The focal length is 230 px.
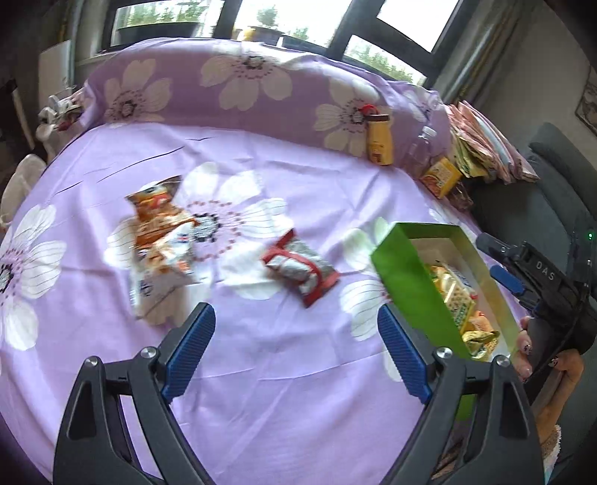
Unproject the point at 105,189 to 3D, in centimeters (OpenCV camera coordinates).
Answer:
(-28.0, -8.0, 23.6)

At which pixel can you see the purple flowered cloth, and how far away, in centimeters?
[284,373], 18.9 centimeters

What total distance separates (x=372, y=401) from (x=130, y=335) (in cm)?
24.7

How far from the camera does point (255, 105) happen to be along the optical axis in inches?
17.89

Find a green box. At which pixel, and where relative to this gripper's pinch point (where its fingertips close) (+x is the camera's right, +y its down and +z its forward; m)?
(403, 276), offset (0.131, 0.005, 0.133)

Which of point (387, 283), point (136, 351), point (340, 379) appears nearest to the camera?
point (136, 351)

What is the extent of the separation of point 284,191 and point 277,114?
10.12 inches

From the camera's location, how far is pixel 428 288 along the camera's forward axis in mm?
227

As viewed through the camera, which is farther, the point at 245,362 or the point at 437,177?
the point at 437,177

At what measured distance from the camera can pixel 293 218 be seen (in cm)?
32.3

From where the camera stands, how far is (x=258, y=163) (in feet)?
1.245

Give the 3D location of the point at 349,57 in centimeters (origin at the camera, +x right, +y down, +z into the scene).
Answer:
(27.2, -101.8, 91.4)

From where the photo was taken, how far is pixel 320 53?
34.92 inches

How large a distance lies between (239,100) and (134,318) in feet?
1.583

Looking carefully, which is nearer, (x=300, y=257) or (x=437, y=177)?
(x=300, y=257)

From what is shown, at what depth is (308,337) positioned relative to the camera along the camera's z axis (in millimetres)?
221

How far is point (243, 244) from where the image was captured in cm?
26.9

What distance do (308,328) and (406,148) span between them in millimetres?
579

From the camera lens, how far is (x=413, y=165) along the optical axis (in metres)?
0.578
